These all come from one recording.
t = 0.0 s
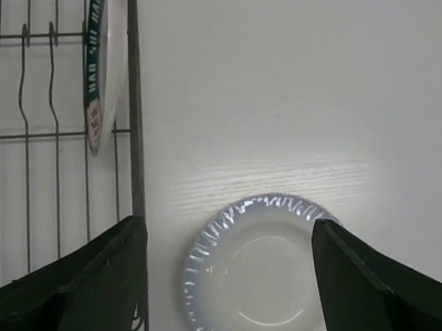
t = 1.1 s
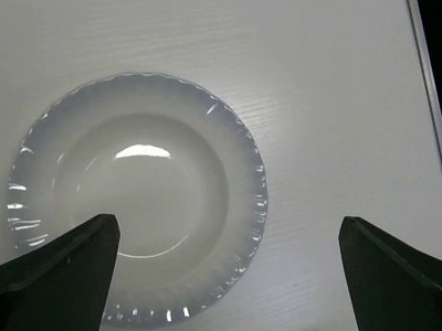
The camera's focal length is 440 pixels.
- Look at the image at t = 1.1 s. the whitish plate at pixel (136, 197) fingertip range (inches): 8
